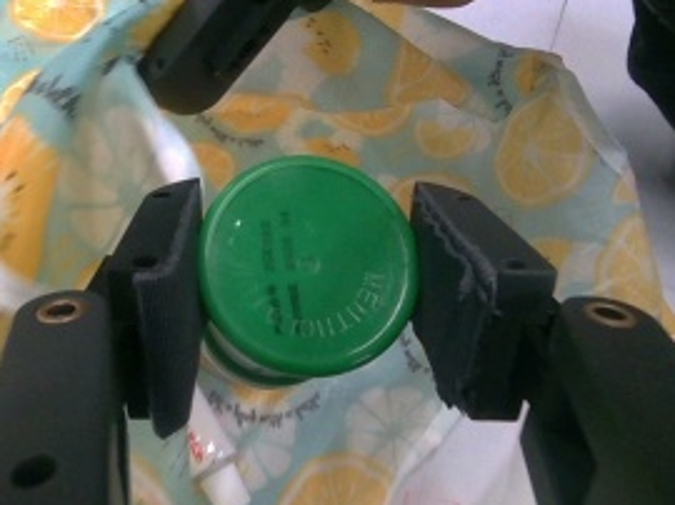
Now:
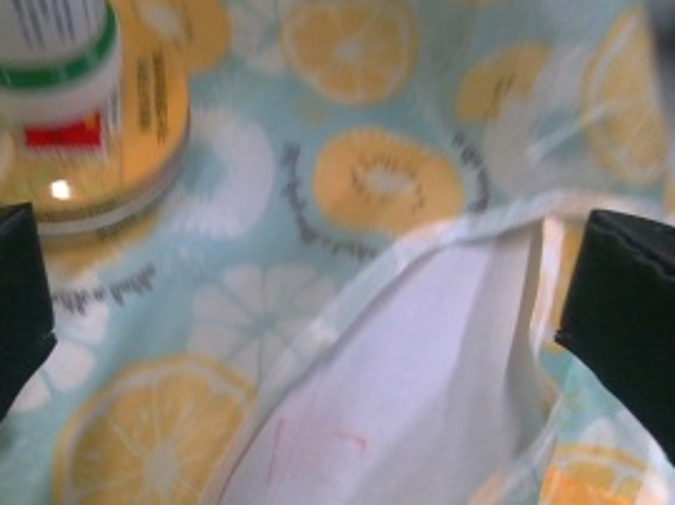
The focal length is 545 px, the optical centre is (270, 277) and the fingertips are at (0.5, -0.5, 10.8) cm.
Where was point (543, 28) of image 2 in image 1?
[568, 230]
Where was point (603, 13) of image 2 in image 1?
[609, 222]
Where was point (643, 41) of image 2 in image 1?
[637, 236]
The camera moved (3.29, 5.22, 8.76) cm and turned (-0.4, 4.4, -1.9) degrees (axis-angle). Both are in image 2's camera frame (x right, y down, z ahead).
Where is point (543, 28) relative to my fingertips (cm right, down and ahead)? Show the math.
In image 1: (568, 230)
Lens distortion: small
Without the rotation = (568, 230) rotated by (0.4, -4.4, 1.9) degrees = (517, 237)
Disparity in y = 237 − 28 = 209 px
Pixels from centre = 237 − 277 = -40 px
Depth = (focal length × move down − pixels from centre × move ahead) ÷ disparity = (545 × 5.22 − (-40) × 8.76) ÷ 209 = (2844.9 − (-350.4)) ÷ 209 = 3195.3 ÷ 209 = 15.3 cm
Right of the camera ≈ 7.8 cm
Down from the camera ≈ -7.1 cm
Offset = (right, down, depth) − fingertips = (7.8, -7.1, 15.3) − (0.5, -0.5, 10.8) = (7.3, -6.6, 4.5) cm
If I closed now, would that point be between the fingertips? no
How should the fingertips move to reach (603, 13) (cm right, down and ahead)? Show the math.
In image 1: (609, 222)
Lens distortion: small
Without the rotation = (609, 222) rotated by (0.4, -4.4, 1.9) degrees = (555, 231)
Disparity in y = 231 − 13 = 218 px
Pixels from centre = 231 − 277 = -46 px
Depth = (focal length × move down − pixels from centre × move ahead) ÷ disparity = (545 × 5.22 − (-46) × 8.76) ÷ 218 = (2844.9 − (-402.96)) ÷ 218 = 3247.86 ÷ 218 = 14.9 cm
Right of the camera = (x − centre x) × depth ÷ focal length = (603 − 270) × 14.9 ÷ 545 = 9.1 cm
Down from the camera = (y − centre y) × depth ÷ focal length = (13 − 277) × 14.9 ÷ 545 = -7.2 cm
Offset = (right, down, depth) − fingertips = (9.1, -7.2, 14.9) − (0.5, -0.5, 10.8) = (8.6, -6.7, 4.1) cm
If I closed now, would that point be between the fingertips? no
